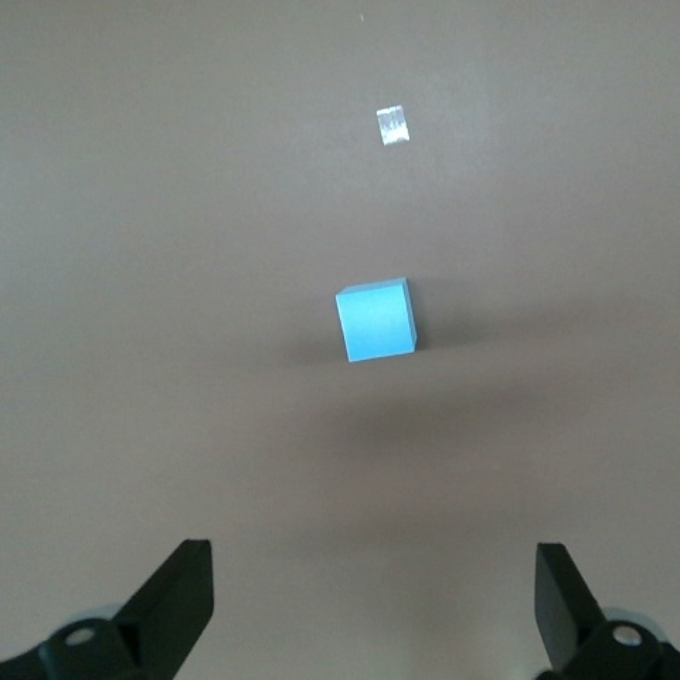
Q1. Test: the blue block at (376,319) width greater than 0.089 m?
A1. No.

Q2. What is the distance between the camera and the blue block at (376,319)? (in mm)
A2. It's roughly 479 mm from the lens.

